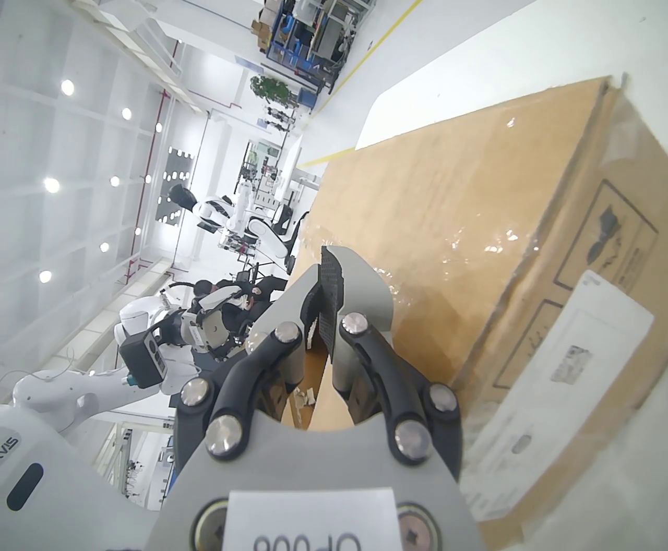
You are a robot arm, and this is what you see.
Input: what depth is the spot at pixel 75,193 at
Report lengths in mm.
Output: 4959mm
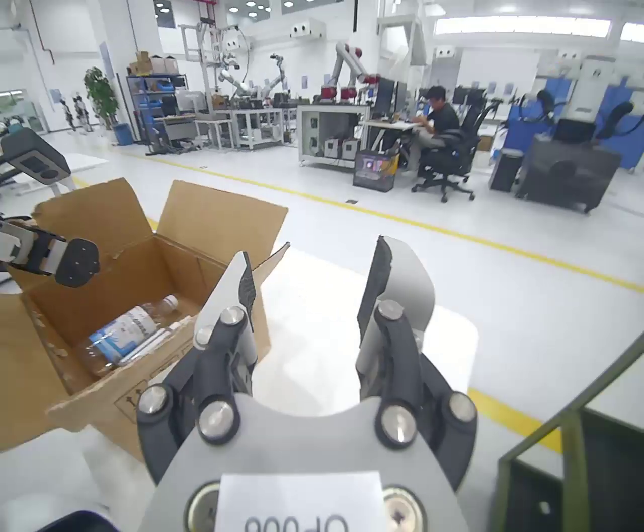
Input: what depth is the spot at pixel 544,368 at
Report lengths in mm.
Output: 1034mm
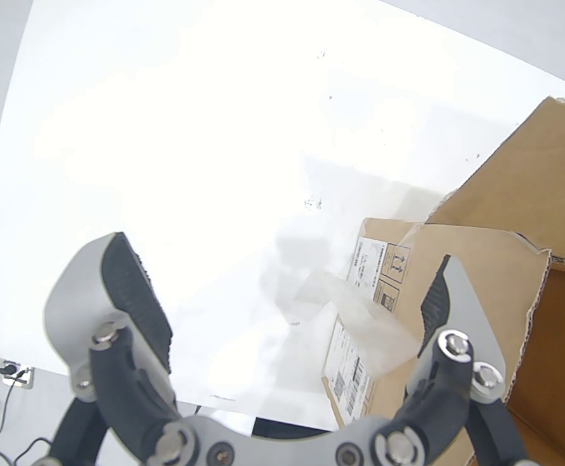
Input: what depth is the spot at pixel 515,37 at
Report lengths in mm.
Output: 1047mm
